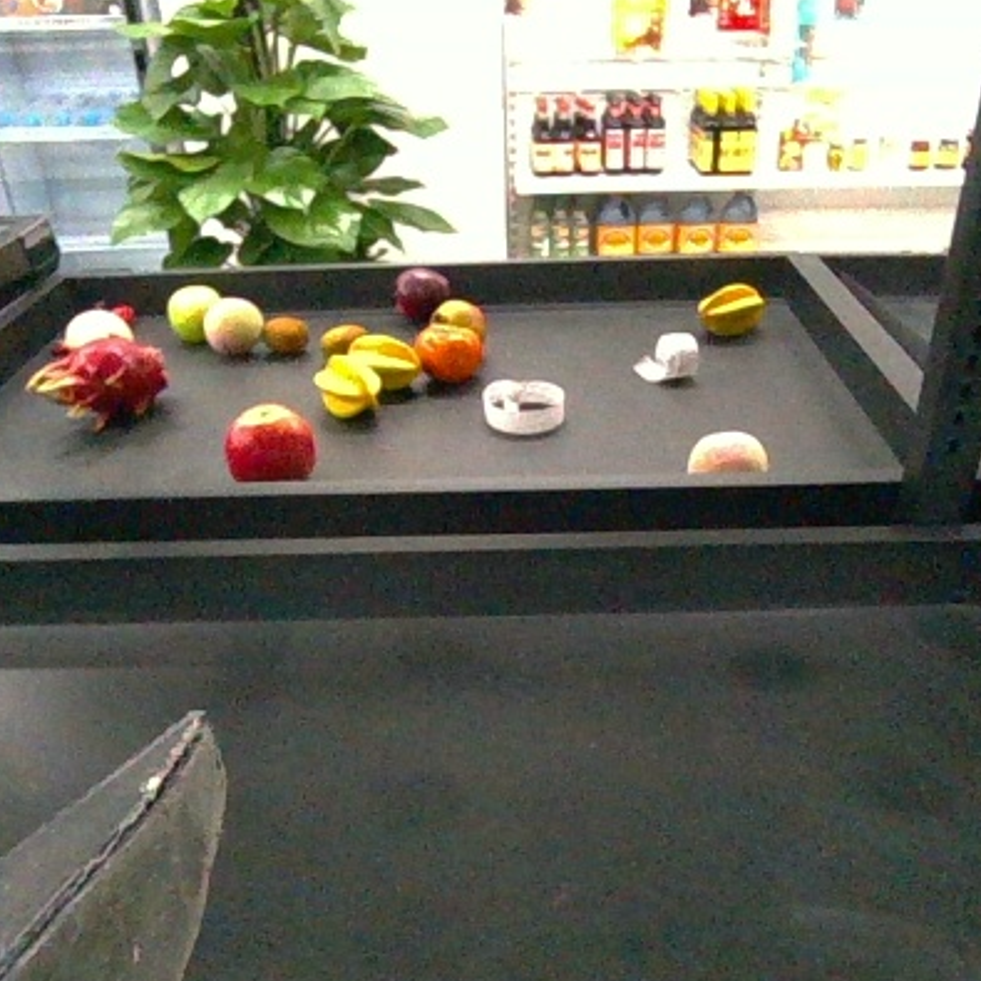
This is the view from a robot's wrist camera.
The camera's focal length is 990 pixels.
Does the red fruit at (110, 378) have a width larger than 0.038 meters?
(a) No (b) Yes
(b)
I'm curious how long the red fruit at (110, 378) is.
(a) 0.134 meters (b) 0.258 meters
(a)
